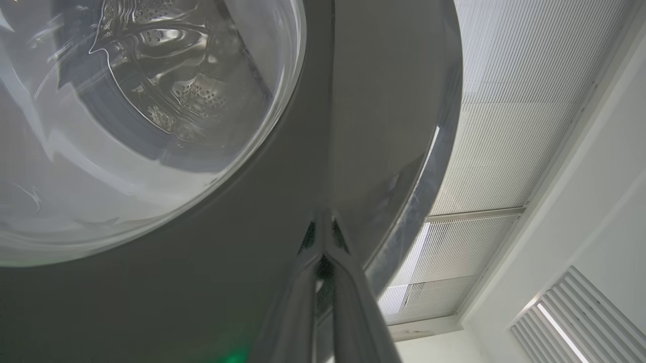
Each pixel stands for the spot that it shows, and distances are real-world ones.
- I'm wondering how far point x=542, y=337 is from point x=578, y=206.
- 0.98 m.
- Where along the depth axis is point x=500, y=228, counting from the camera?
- 2.01 m.
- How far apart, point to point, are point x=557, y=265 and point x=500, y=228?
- 0.43 m.
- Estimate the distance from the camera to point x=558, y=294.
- 1.64 m.
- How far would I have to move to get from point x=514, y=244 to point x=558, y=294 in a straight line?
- 0.44 m.
